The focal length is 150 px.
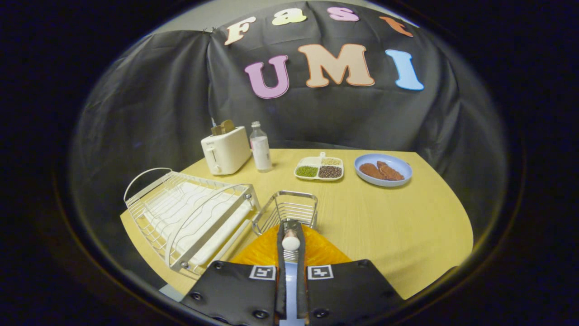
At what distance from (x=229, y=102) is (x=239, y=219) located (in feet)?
2.982

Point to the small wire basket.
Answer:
(289, 203)

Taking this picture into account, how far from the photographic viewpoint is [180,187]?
0.465 m

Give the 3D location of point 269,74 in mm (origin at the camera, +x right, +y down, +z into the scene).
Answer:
(-122, -630, 683)

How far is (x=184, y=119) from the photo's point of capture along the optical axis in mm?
742

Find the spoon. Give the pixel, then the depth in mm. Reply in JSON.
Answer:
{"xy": [291, 243], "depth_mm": 100}

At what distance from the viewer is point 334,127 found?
28.75 inches

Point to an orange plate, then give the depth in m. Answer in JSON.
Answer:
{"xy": [264, 251], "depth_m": 0.091}

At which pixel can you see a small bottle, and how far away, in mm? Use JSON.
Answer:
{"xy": [261, 147], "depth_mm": 488}

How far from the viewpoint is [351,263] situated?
64 mm

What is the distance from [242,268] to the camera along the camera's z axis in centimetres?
6.2

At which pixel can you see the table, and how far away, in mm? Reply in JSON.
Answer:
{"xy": [384, 217], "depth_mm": 256}

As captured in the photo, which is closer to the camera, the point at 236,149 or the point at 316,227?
the point at 316,227

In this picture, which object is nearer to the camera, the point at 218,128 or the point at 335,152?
the point at 218,128

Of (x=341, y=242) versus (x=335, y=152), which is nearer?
(x=341, y=242)

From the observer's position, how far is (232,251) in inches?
9.02

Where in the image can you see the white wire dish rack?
[190,213]

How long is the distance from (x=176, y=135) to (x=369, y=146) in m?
1.155

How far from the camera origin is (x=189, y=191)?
0.435m

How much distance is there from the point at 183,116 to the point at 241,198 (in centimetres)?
89.8

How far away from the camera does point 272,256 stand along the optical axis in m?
0.084

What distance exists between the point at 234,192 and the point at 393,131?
77.8 centimetres

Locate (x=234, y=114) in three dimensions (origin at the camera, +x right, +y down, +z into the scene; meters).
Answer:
(-0.383, -0.418, 0.886)
